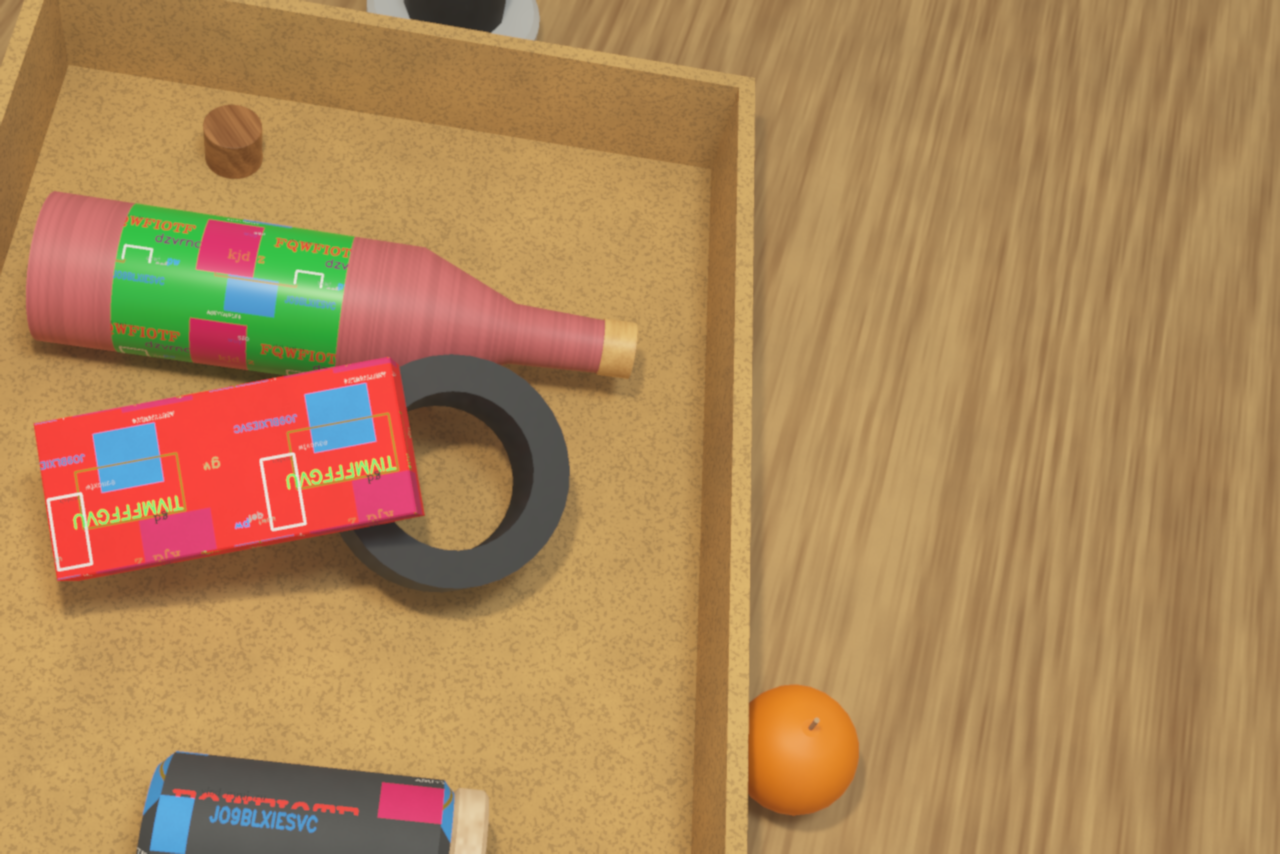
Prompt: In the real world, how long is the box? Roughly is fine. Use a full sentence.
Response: The actual length of the box is close to 17 cm.

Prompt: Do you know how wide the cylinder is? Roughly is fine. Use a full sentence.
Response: Width-wise, the cylinder comes in at 3 cm.

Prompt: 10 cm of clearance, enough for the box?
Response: Yes.

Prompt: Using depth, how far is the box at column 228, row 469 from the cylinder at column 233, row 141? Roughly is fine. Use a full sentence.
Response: The real-world distance between the box at column 228, row 469 and the cylinder at column 233, row 141 is approximately 25 cm.

